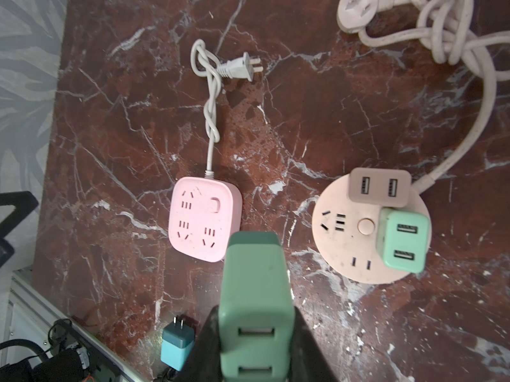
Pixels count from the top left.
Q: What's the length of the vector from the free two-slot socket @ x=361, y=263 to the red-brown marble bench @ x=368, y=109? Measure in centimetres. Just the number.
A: 15.2
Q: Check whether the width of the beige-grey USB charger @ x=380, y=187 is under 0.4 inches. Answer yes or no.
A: No
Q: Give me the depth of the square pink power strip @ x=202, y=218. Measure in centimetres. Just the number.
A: 27.9
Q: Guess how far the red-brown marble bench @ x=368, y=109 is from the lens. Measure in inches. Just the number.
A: 9.2
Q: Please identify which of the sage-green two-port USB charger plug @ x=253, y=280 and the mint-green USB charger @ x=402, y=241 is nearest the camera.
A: sage-green two-port USB charger plug
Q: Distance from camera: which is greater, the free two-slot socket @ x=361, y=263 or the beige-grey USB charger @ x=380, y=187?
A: free two-slot socket
